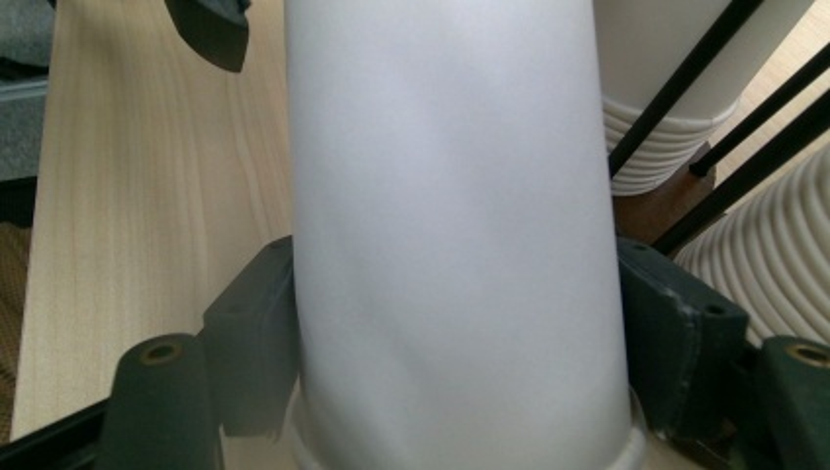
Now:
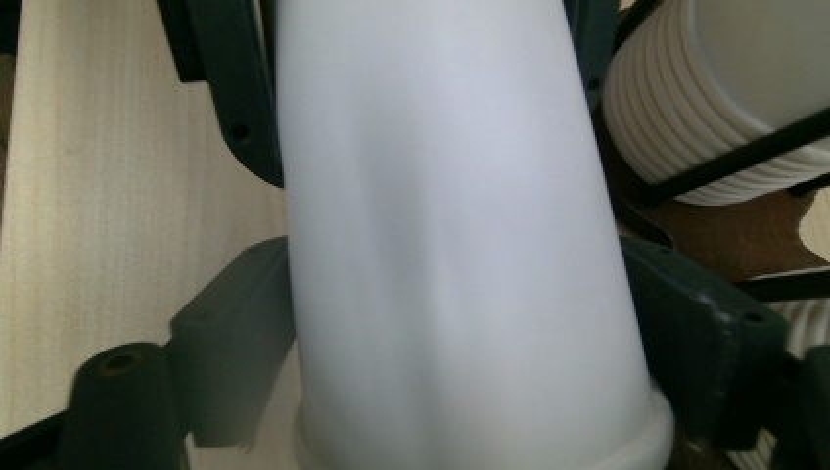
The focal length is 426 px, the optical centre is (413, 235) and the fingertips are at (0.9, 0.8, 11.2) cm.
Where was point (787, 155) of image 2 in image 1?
[663, 129]
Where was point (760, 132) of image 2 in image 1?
[637, 115]
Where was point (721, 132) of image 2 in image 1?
[614, 125]
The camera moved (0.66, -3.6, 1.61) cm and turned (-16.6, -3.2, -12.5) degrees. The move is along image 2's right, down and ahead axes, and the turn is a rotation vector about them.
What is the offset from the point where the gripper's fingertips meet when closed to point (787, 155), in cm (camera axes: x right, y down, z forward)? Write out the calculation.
Same point in image 1: (663, 129)
Lens distortion: small
Without the rotation = (663, 129) rotated by (16.6, 3.2, 12.5) degrees = (760, 49)
Parallax in y = 49 - 155 = -106 px
Pixels from centre = 49 - 235 = -186 px
Depth = (focal length * move down - pixels from centre * move ahead) / parallax = (426 * (-3.6) - (-186) * 1.61) / (-106) = (-1533.6 - (-299.46)) / (-106) = -1234.14 / (-106) = 11.6 cm
Right of the camera = (x - centre x) * depth / focal length = (787 - 413) * 11.6 / 426 = 10.2 cm
Down from the camera = (y - centre y) * depth / focal length = (155 - 235) * 11.6 / 426 = -2.2 cm
Offset = (right, down, depth) - fingertips = (10.2, -2.2, 11.6) - (0.9, 0.8, 11.2) = (9.3, -3.0, 0.4) cm
Between the fingers? no
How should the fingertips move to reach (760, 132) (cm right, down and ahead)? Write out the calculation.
Same point in image 1: (637, 115)
Lens distortion: small
Without the rotation = (637, 115) rotated by (16.6, 3.2, 12.5) degrees = (737, 26)
Parallax in y = 26 - 132 = -106 px
Pixels from centre = 26 - 235 = -209 px
Depth = (focal length * move down - pixels from centre * move ahead) / parallax = (426 * (-3.6) - (-209) * 1.61) / (-106) = (-1533.6 - (-336.49)) / (-106) = -1197.11 / (-106) = 11.3 cm
Right of the camera = (x - centre x) * depth / focal length = (760 - 413) * 11.3 / 426 = 9.2 cm
Down from the camera = (y - centre y) * depth / focal length = (132 - 235) * 11.3 / 426 = -2.7 cm
Offset = (right, down, depth) - fingertips = (9.2, -2.7, 11.3) - (0.9, 0.8, 11.2) = (8.3, -3.5, 0.1) cm
Between the fingers? no
